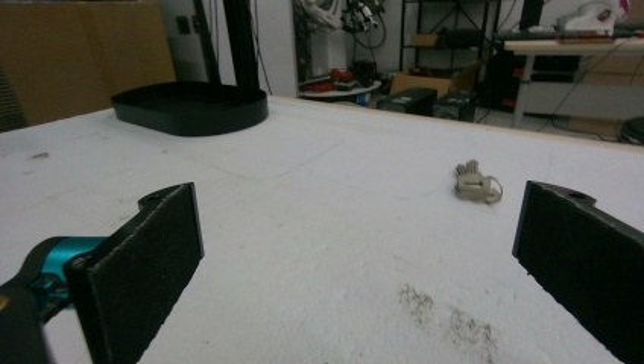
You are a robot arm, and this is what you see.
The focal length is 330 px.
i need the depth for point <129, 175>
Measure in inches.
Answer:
13.1
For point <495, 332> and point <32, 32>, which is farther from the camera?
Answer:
point <32, 32>
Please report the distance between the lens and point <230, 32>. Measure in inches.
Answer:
59.2
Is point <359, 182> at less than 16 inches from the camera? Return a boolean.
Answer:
True
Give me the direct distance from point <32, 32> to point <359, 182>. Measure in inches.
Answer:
78.2
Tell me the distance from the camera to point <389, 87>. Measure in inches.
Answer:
115.9
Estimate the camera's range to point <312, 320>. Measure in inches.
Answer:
6.5
